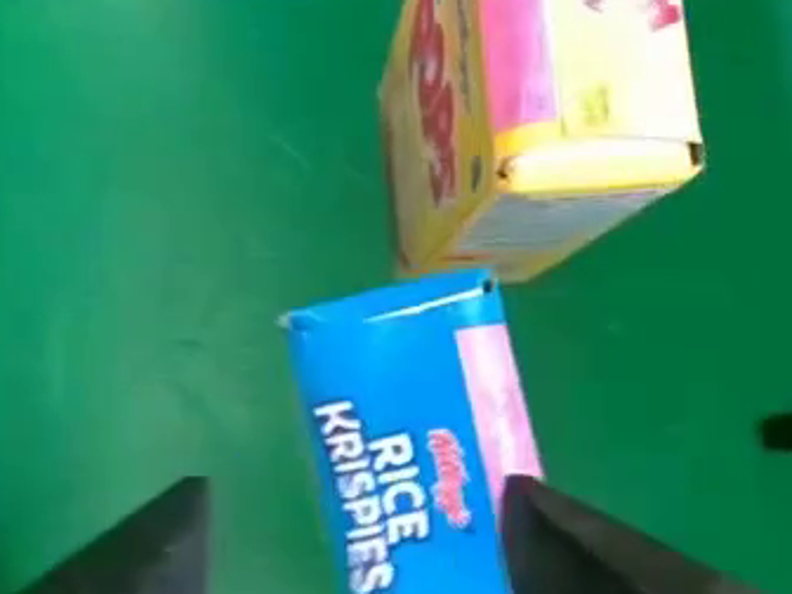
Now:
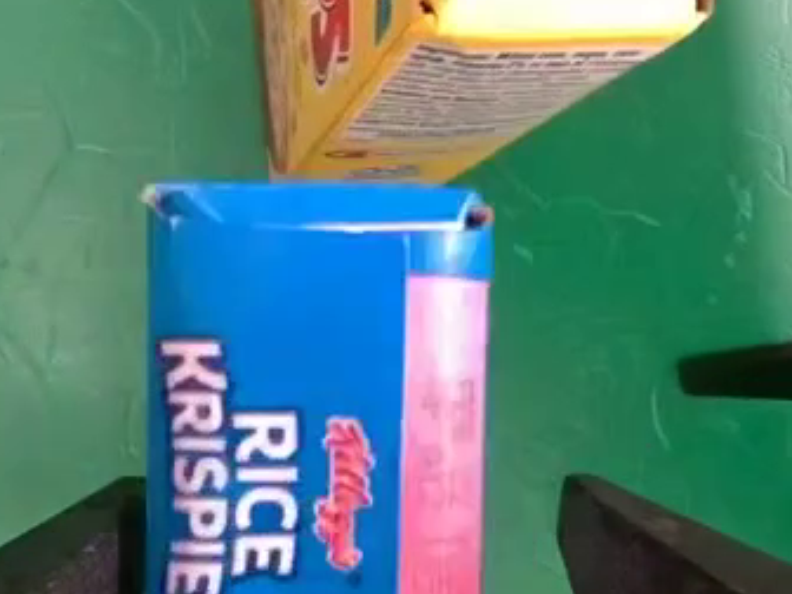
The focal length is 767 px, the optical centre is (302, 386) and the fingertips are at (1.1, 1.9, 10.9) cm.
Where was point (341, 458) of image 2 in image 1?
[442, 455]
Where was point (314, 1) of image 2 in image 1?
[431, 152]
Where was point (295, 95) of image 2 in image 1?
[417, 214]
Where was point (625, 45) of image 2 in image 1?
[645, 188]
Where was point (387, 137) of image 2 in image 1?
[486, 247]
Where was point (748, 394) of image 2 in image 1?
out of view
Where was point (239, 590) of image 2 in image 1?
[397, 553]
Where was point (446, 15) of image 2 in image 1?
[515, 179]
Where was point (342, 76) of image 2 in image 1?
[452, 207]
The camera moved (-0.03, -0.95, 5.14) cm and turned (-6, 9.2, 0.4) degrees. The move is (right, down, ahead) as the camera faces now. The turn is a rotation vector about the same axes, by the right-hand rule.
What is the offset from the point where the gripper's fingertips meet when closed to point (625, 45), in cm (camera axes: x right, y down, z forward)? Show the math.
In image 1: (645, 188)
Lens distortion: small
Corrected for the turn = (645, 188) rotated by (6, -9.2, -0.4) degrees = (513, 112)
Parallax in x = 513 - 625 = -112 px
Pixels from centre = 513 - 302 = 211 px
Depth = (focal length * move right - pixels from centre * move ahead) / parallax = (767 * (-0.03) - 211 * 5.14) / (-112) = (-23.01 - 1084.54) / (-112) = -1107.55 / (-112) = 9.9 cm
Right of the camera = (x - centre x) * depth / focal length = (625 - 302) * 9.9 / 767 = 4.2 cm
Down from the camera = (y - centre y) * depth / focal length = (45 - 386) * 9.9 / 767 = -4.4 cm
From the fingertips = (right, down, depth) - fingertips = (4.2, -4.4, 9.9) - (1.1, 1.9, 10.9) = (3.1, -6.3, -1.0) cm
Would the fingertips close on that exact spot? no
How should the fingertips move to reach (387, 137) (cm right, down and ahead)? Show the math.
In image 1: (486, 247)
Lens distortion: small
Corrected for the turn = (486, 247) rotated by (6, -9.2, -0.4) degrees = (361, 166)
Parallax in y = 166 - 137 = 29 px
Pixels from centre = 166 - 386 = -220 px
Depth = (focal length * move down - pixels from centre * move ahead) / parallax = (767 * (-0.95) - (-220) * 5.14) / 29 = (-728.65 - (-1130.8)) / 29 = 402.15 / 29 = 13.9 cm
Right of the camera = (x - centre x) * depth / focal length = (387 - 302) * 13.9 / 767 = 1.5 cm
Down from the camera = (y - centre y) * depth / focal length = (137 - 386) * 13.9 / 767 = -4.5 cm
From the fingertips = (right, down, depth) - fingertips = (1.5, -4.5, 13.9) - (1.1, 1.9, 10.9) = (0.4, -6.4, 3.0) cm
Would the fingertips close on that exact spot? no
